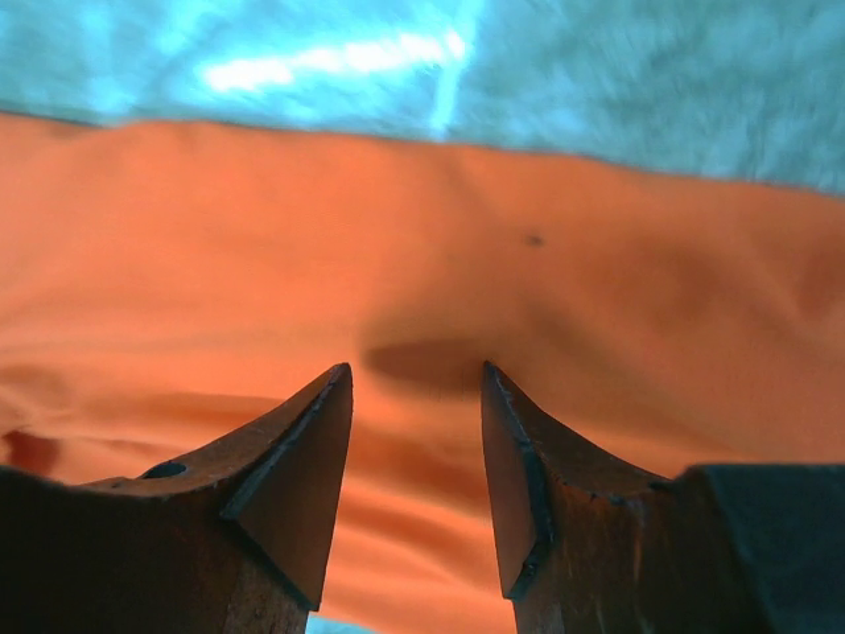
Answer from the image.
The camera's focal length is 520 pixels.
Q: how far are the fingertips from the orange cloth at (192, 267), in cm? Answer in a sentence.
The gap from the gripper tips to the orange cloth is around 8.4 cm.
